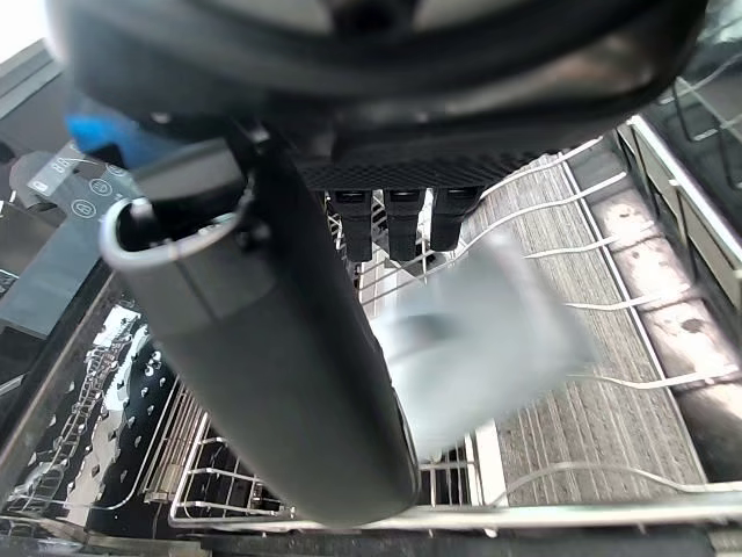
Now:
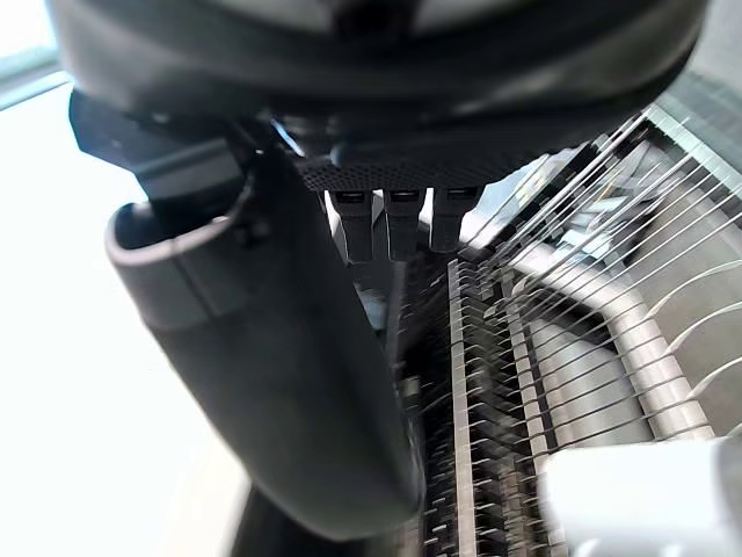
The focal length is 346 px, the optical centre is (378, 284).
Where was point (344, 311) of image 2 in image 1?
on the gripper
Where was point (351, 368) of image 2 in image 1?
on the gripper
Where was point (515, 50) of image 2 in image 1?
on the gripper
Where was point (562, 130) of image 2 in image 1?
on the gripper
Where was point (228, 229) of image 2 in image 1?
on the gripper
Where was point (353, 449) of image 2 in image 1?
on the gripper
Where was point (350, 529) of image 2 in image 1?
on the gripper
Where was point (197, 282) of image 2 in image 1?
on the gripper
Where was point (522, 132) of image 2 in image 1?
on the gripper
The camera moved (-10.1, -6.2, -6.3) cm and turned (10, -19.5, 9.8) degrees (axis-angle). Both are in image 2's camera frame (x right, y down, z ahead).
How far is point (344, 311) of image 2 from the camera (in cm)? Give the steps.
Match in image 1: it moves with the camera, so can't triangulate
Estimated depth ≈ 6.2 cm
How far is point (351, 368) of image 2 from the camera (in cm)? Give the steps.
Match in image 1: it moves with the camera, so can't triangulate
Estimated depth ≈ 6.2 cm
